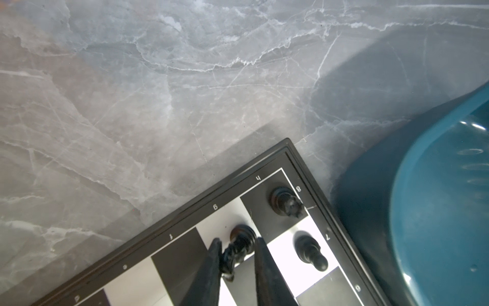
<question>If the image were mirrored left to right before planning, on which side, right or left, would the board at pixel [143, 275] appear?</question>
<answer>right</answer>
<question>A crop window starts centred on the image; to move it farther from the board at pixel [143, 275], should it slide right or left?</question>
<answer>right</answer>
